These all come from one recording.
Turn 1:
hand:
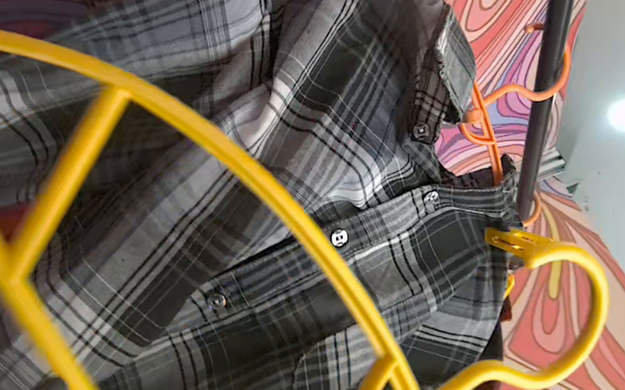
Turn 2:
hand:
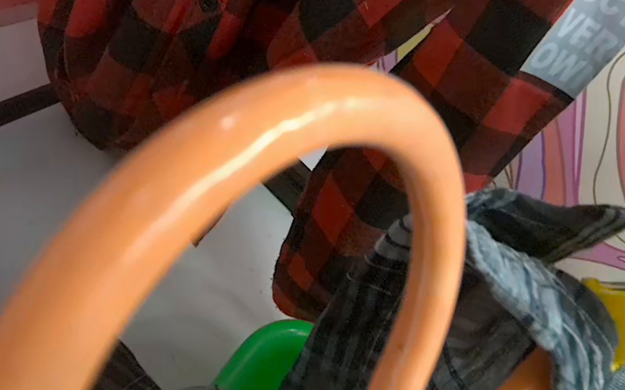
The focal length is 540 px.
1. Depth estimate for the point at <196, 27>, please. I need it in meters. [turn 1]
0.326 metres
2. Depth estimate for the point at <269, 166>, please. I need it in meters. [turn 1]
0.351 metres
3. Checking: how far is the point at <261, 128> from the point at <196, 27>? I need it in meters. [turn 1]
0.072 metres
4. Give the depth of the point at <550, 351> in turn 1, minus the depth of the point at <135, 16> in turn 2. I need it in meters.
0.508 metres
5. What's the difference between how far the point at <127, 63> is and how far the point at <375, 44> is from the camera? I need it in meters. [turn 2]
0.056 metres
